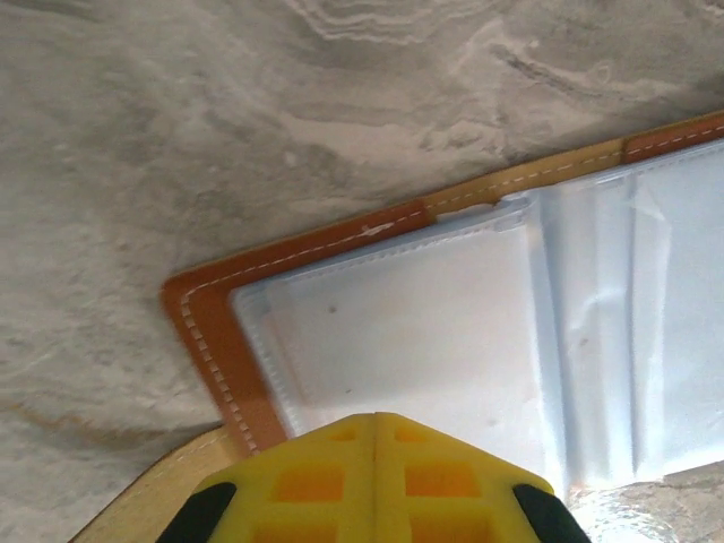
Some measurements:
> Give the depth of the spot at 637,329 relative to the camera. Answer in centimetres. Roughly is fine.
I'd estimate 11 cm.
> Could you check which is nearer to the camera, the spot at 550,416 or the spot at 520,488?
The nearer one is the spot at 520,488.
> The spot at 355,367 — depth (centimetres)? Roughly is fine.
The depth is 10 cm.
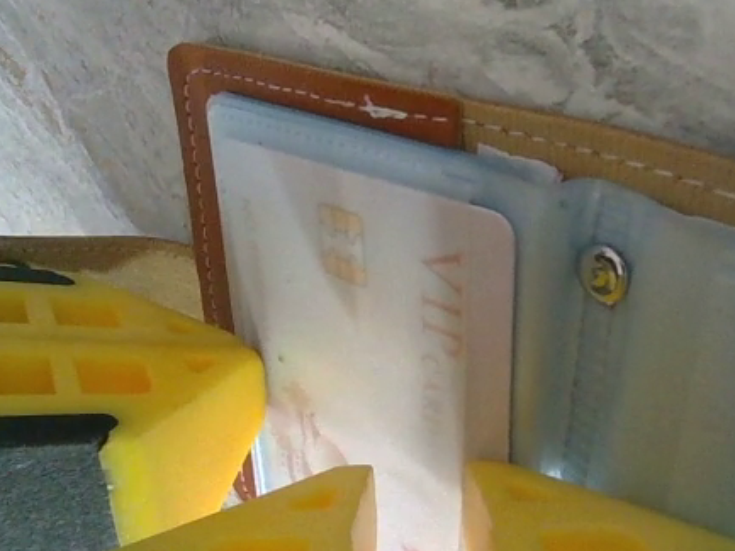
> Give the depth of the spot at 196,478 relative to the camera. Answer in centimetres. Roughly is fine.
I'd estimate 10 cm.
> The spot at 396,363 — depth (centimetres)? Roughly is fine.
The depth is 9 cm.
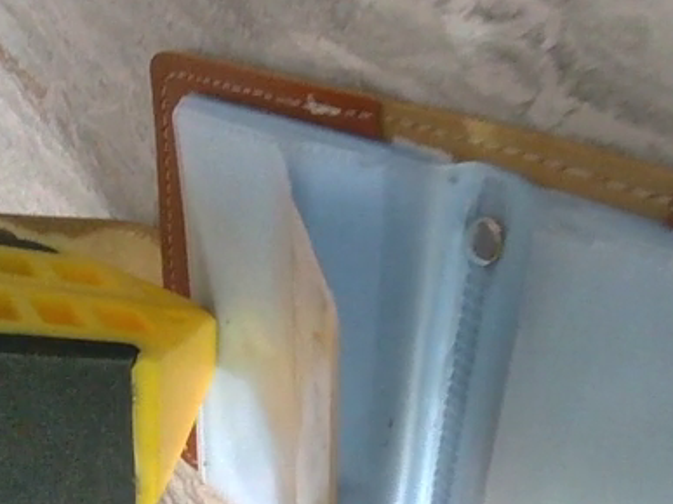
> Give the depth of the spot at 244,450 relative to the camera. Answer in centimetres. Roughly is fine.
I'd estimate 15 cm.
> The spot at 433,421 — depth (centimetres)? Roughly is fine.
The depth is 11 cm.
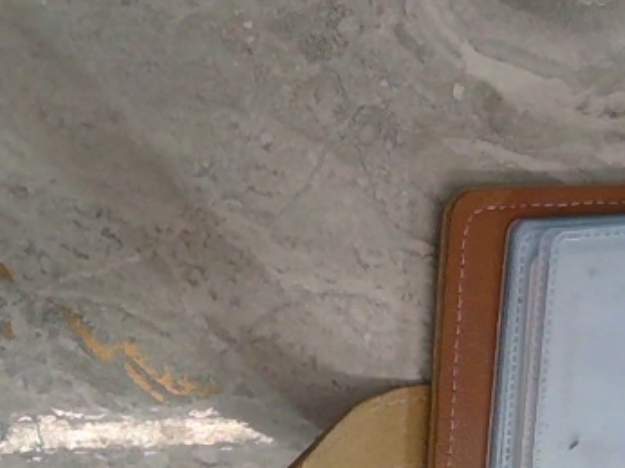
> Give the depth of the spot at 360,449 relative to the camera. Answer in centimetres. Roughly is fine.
I'd estimate 14 cm.
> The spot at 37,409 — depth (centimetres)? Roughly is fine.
The depth is 13 cm.
